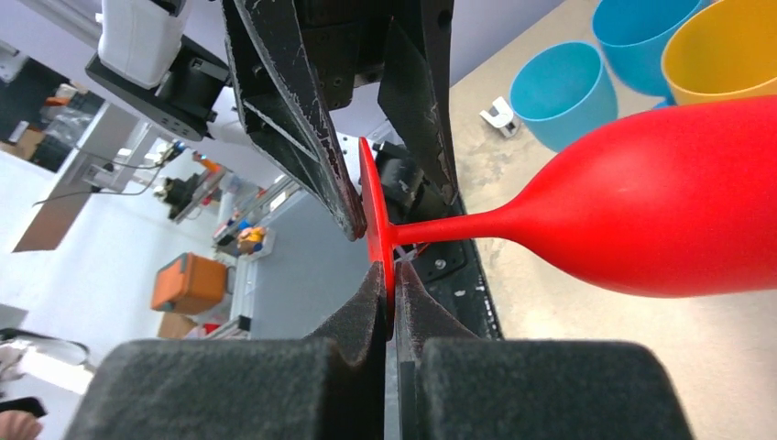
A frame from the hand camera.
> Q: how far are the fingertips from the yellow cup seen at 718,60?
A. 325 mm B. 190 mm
A. 325 mm
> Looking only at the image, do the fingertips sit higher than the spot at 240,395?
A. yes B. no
A. yes
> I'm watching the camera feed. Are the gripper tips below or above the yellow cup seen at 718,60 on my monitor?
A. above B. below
B. below
